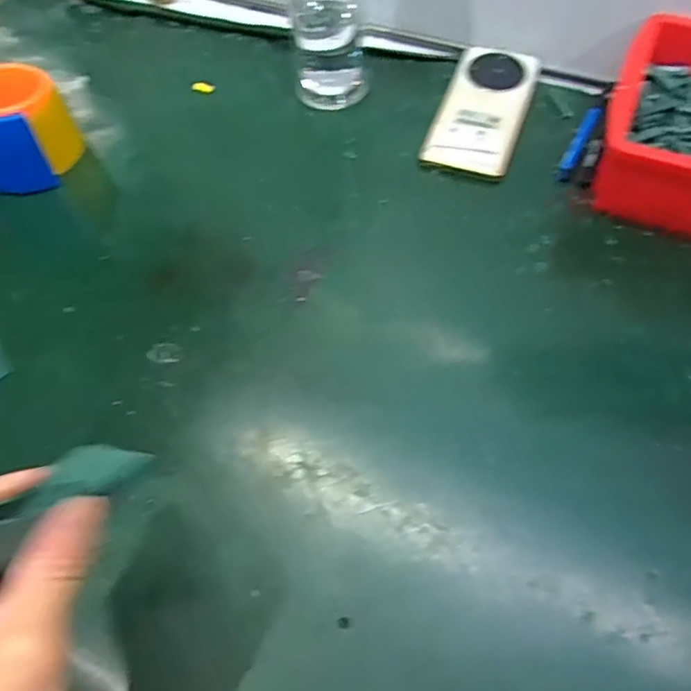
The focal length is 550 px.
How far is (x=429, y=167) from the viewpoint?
493 mm

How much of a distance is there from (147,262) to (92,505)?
0.276 meters

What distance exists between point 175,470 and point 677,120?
0.505 metres

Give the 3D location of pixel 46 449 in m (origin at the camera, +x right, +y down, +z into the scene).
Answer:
(-0.201, 0.070, 0.368)

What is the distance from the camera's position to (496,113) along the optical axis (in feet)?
1.647

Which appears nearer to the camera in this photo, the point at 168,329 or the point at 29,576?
the point at 29,576

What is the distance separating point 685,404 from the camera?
0.379 m

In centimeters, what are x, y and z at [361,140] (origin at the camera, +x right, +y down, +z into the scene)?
(1.6, -19.5, 52.2)

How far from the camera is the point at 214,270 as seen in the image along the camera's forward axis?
451 millimetres

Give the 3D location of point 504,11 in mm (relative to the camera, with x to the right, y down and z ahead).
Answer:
(169, -355, 583)

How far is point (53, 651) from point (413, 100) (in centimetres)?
50.8

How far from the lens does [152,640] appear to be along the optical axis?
319 mm

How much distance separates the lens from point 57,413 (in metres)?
0.384

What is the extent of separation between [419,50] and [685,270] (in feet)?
1.123

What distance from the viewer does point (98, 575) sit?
1.089 feet

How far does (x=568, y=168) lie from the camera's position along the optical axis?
466 millimetres

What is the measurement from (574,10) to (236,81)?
341mm

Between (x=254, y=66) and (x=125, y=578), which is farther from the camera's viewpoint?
(x=254, y=66)

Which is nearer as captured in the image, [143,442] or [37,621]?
[37,621]

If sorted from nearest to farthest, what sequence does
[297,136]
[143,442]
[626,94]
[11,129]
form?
1. [143,442]
2. [626,94]
3. [11,129]
4. [297,136]

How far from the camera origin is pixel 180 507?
1.160 feet

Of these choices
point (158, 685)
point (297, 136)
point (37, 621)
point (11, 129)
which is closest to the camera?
point (37, 621)

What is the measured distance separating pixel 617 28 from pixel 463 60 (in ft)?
0.459
